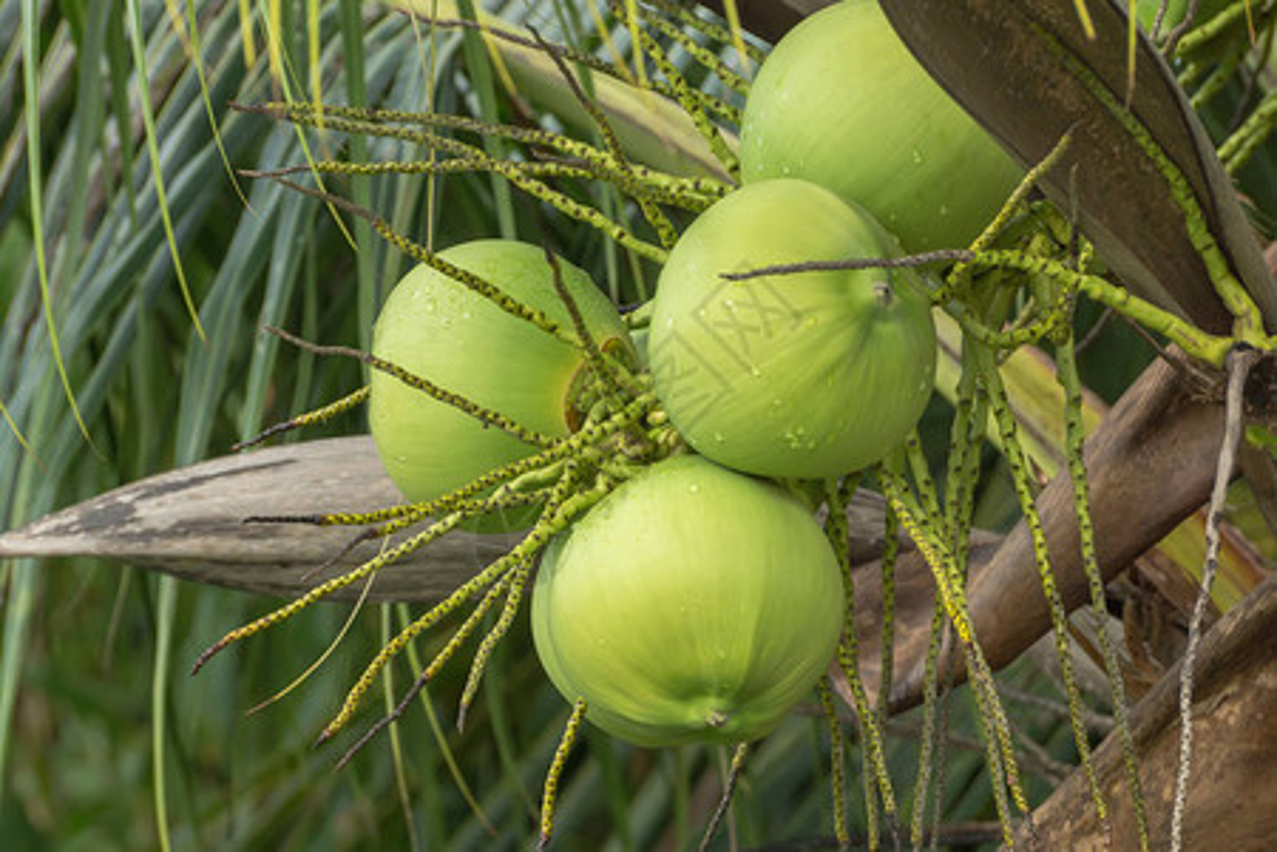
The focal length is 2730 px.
Input: Please report how much more distance separates the camera from the point at (1241, 569) than from the point at (844, 103). Use m. Reply in plain English.
Output: 0.55 meters more distance.
Input: Q: distance between the green coconut at pixel (688, 606) and the point at (844, 103)? Use m. Reply in plain English.
Output: Approximately 0.31 meters.
Input: Of the green coconut at pixel (688, 606) and the point at (1272, 688), which lies nearer to the camera? Reply in plain English.
Output: It looks like the green coconut at pixel (688, 606) is nearer.
Input: Give the depth of the point at (594, 543) relative to the camera. Use m. Reply in plain English.
Output: Somewhere near 1.59 meters.
Input: Quick check: how far is the point at (594, 543) from the point at (1272, 688)? Use m. Reply in plain English.
Output: The distance is about 0.50 meters.
